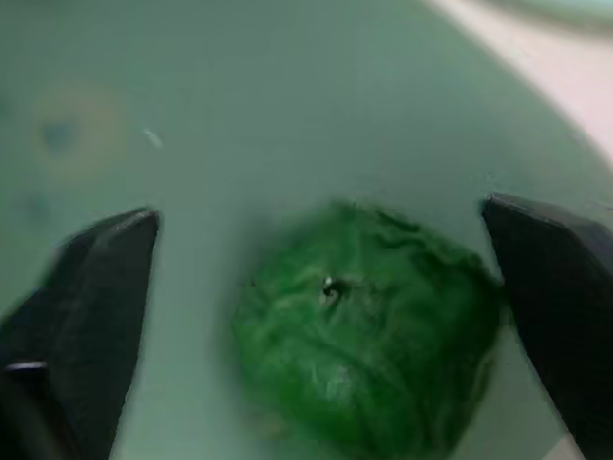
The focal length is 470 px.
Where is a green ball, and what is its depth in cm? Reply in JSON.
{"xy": [366, 325], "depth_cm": 9.1}
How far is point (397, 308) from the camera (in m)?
0.091
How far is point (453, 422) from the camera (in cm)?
9.0
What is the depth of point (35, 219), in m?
0.155
